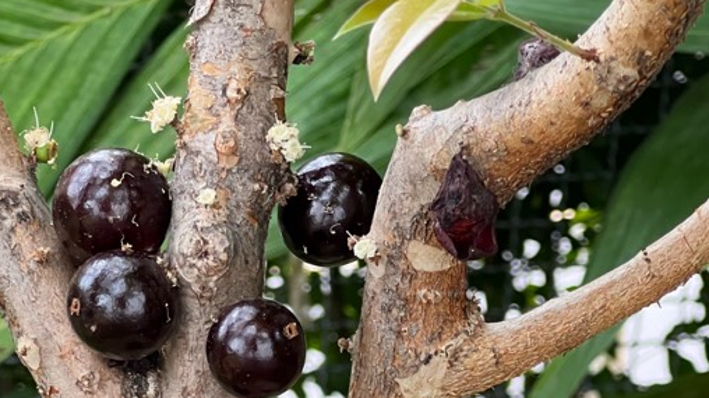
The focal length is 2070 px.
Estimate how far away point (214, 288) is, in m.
0.515
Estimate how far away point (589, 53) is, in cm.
46.1
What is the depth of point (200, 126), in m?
0.519
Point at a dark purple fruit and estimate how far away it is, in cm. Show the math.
Position in the image: (110, 204)
Endpoints: (53, 214), (169, 194)
Apparent size = sqrt((169 - 53)^2 + (214 - 194)^2) = 118 px
True size: about 2.9 cm
Distance = focal length * true size / apparent size = 2070 * 2.9 / 118 = 50.9 cm
